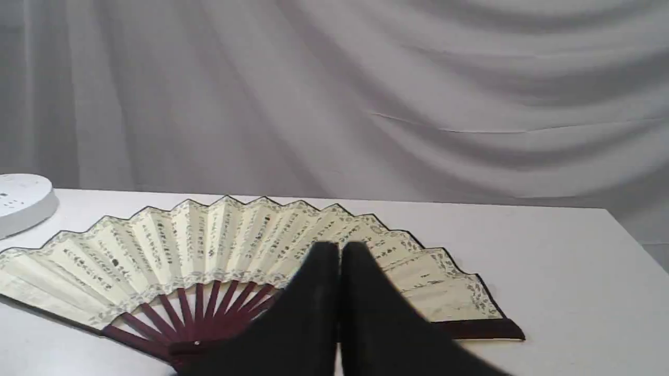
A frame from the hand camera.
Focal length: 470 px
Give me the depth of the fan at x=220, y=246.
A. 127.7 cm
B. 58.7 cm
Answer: B
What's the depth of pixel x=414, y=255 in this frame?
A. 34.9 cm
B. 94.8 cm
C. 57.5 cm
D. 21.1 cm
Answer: C
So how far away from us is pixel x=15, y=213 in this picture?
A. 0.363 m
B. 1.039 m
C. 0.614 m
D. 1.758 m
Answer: C
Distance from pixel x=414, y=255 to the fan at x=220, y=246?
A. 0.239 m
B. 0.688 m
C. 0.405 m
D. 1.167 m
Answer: A
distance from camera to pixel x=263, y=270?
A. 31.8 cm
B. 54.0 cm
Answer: B
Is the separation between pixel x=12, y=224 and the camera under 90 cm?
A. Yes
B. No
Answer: A
